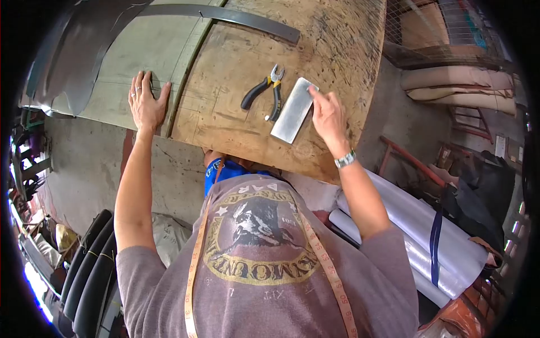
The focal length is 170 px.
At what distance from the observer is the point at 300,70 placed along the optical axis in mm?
419

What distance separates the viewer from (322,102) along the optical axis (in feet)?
1.239

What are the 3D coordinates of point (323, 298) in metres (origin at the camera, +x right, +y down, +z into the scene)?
(0.060, 0.143, 0.158)

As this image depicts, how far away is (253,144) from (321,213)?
4.198 feet

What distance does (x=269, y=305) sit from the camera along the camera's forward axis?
14.2 centimetres

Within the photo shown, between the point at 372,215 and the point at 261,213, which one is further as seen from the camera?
the point at 372,215

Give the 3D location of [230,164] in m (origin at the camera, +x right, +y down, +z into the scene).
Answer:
(-0.151, -0.038, 0.622)

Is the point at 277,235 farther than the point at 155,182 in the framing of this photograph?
No

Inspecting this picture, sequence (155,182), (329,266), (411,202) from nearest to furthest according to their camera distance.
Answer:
(329,266), (411,202), (155,182)

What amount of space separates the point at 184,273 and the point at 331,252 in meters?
0.235

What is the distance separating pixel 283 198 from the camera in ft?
1.184

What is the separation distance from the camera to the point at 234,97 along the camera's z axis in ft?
1.361

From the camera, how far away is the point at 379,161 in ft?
5.117

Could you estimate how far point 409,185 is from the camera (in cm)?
137.1

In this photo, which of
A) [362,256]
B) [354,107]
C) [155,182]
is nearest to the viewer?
[362,256]

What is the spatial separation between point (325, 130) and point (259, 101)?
19.0 cm

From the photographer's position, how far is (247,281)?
0.541 ft

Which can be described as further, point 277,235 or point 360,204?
point 360,204

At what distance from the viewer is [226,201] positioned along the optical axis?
0.355m

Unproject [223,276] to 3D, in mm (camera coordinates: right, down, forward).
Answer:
(-62, 126, 184)

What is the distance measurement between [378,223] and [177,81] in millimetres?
581

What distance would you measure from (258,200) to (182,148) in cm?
107.7

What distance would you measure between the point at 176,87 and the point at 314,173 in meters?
0.469
